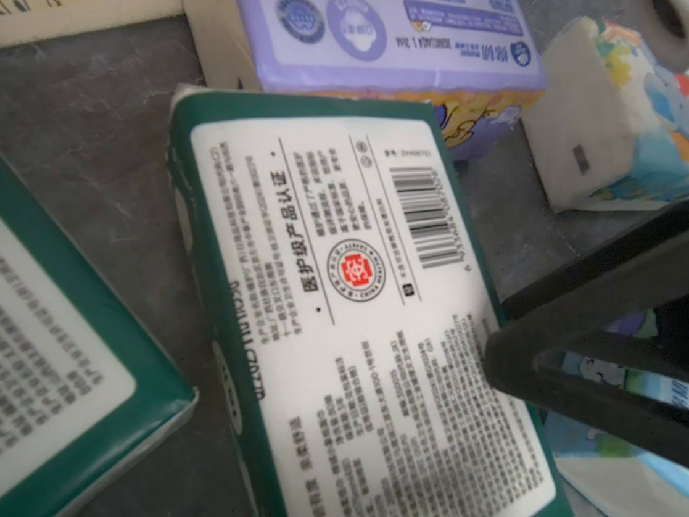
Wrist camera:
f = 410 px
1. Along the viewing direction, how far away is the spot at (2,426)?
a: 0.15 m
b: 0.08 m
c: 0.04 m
b
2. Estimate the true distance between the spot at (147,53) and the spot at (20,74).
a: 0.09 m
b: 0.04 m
b
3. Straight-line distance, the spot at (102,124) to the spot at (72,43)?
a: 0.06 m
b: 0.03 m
b
